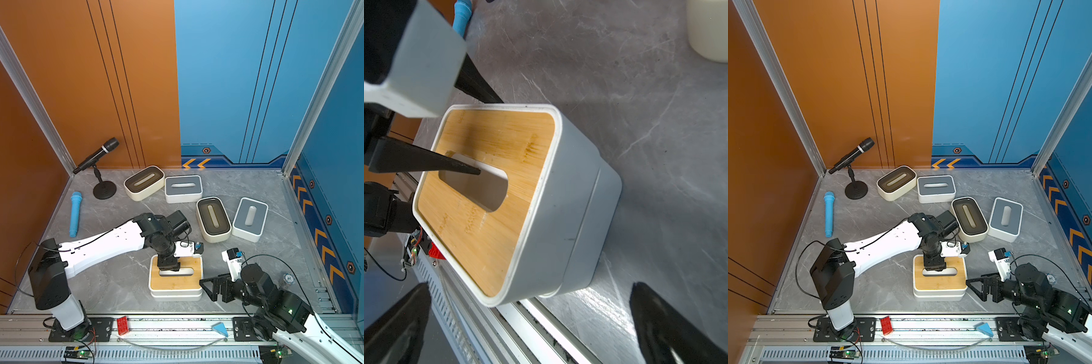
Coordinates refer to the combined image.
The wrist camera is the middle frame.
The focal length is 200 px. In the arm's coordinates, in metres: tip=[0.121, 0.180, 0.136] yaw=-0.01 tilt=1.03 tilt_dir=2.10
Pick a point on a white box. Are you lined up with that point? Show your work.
White box: pixel (592, 221)
Spot straight below the gripper: (622, 278)
Error right in the image: about -0.005 m
Error up in the image: about 0.045 m
Image right, in the arm's axes = (cos(yaw), sin(yaw)) = (cos(-0.01), sin(-0.01)) = (1.000, -0.010)
Image up, in the arm's axes = (-sin(yaw), cos(yaw)) = (0.010, 1.000)
Move = error right * image right + error up * image up = -0.005 * (1.000, -0.010) + 0.045 * (0.010, 1.000) = (-0.005, 0.045) m
Goal = tip + move = (0.121, 0.180) + (-0.005, 0.045) = (0.116, 0.225) m
Length of the move = sqrt((-0.005)^2 + 0.045^2) = 0.045 m
Lined up (within 0.02 m)? 0.045 >= 0.02, so no
